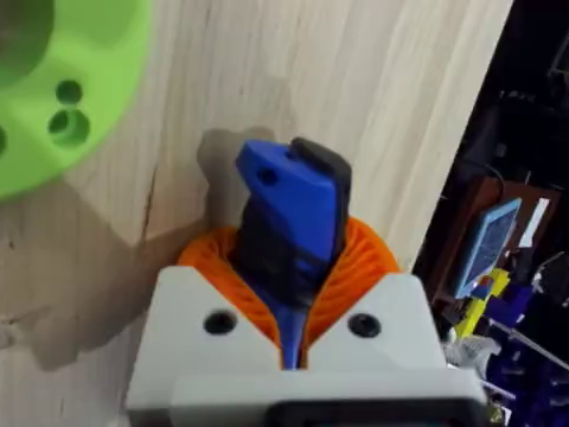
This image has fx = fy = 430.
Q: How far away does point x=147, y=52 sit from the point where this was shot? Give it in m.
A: 0.13
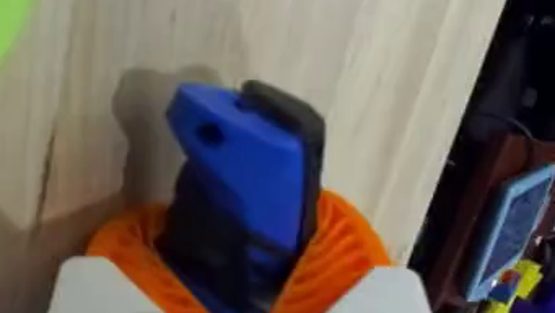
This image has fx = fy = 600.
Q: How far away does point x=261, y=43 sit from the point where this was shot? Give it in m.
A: 0.21
